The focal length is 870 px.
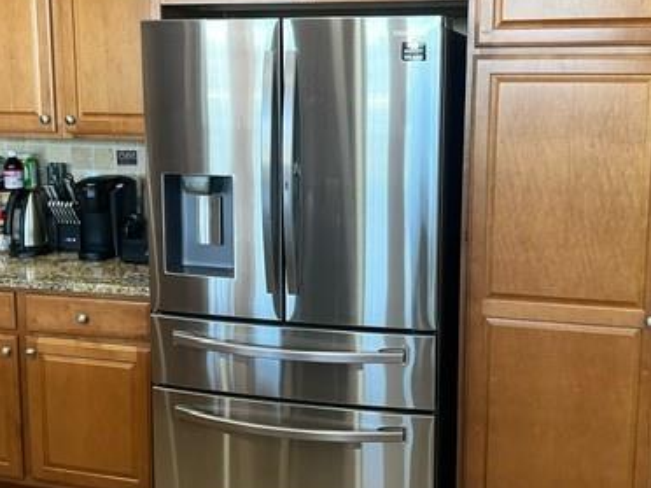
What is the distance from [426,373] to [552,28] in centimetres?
101

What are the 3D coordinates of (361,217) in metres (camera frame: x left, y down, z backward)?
(-0.10, -0.07, -2.38)

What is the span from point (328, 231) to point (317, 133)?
27 cm

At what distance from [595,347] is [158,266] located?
1286 mm

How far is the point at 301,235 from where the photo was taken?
2.42 meters

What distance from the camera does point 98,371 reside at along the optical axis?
9.47 ft

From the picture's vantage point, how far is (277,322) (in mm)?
2496

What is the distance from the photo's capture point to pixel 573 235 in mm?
2441

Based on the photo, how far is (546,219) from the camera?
2450 millimetres

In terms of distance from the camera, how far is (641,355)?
8.10 ft

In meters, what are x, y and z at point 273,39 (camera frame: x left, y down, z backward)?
(0.14, -0.55, -2.33)

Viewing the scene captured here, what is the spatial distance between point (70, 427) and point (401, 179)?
1456 millimetres

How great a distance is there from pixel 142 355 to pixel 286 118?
0.97 meters

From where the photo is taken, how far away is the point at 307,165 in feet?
7.82

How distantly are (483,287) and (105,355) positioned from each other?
1.25m

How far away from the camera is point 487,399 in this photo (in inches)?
102

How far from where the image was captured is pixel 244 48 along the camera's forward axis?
236cm

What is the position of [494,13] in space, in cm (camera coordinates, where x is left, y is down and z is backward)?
(-47, -64, -238)
